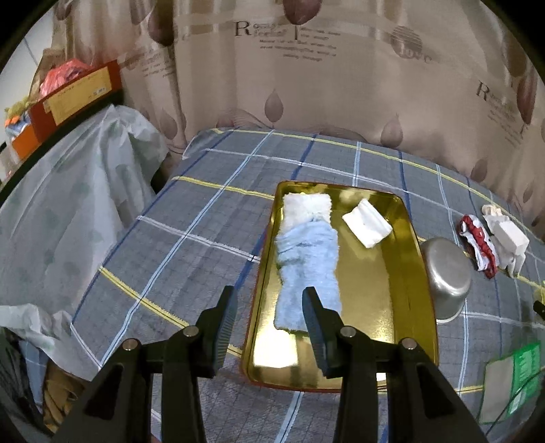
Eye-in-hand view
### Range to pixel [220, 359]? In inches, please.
2.9

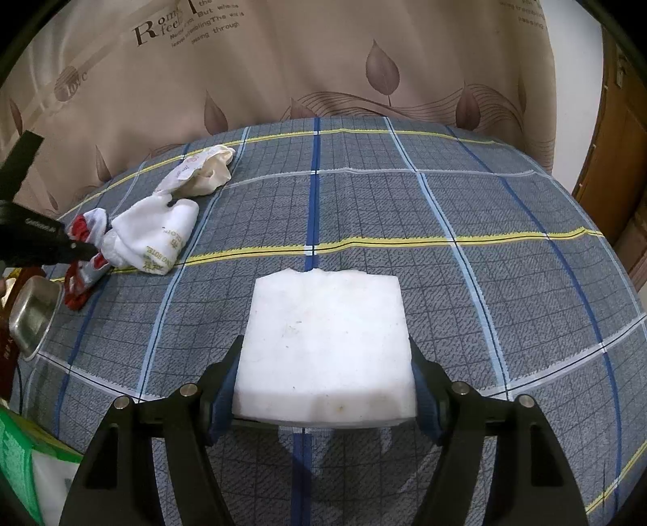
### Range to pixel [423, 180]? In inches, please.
8.4

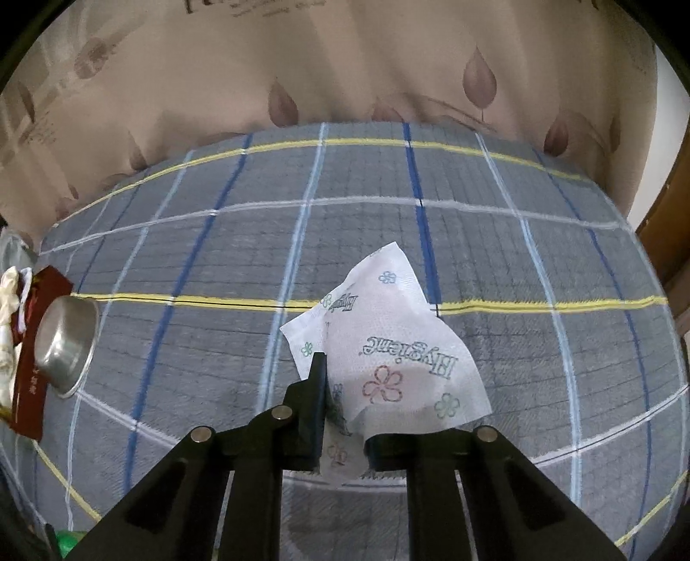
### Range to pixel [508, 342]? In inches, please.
5.8

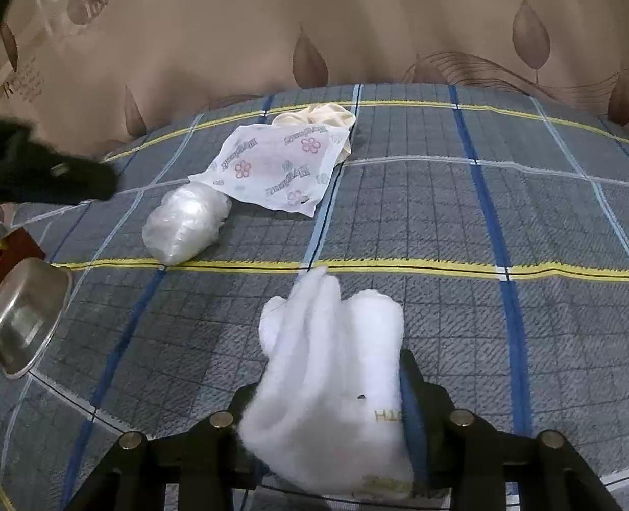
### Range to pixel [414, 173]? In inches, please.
8.2

